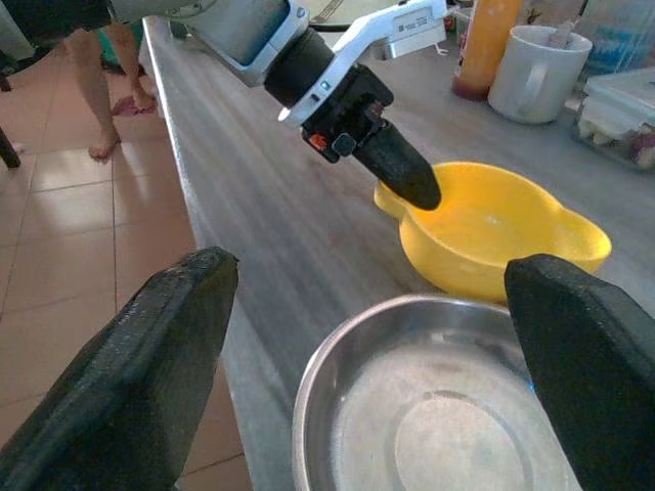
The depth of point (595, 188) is 37.3 cm.
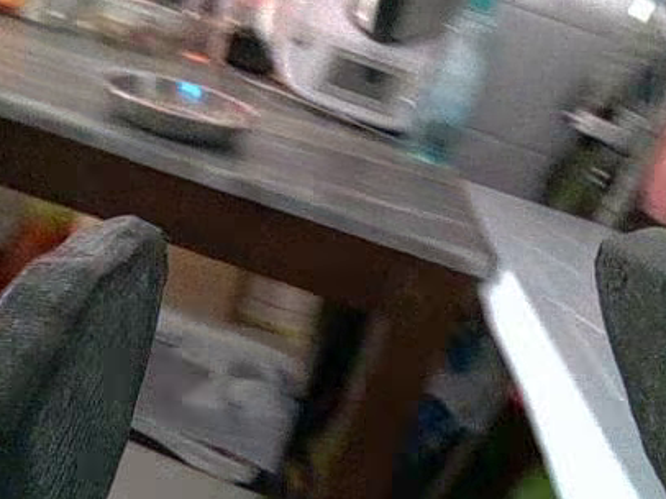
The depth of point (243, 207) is 59.4 cm.
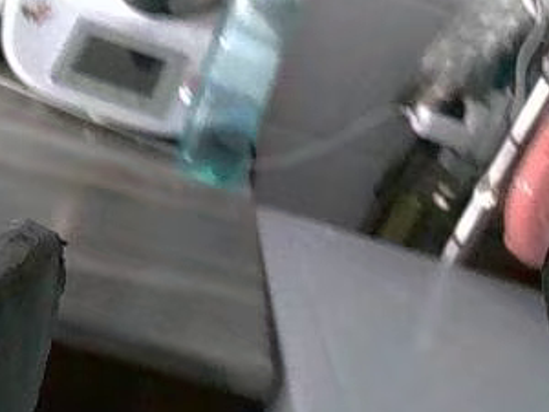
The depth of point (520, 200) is 68.1 cm.
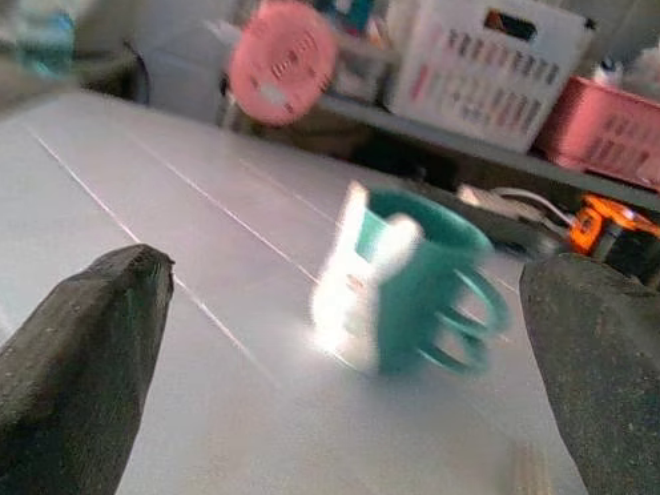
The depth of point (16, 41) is 68.5 cm.
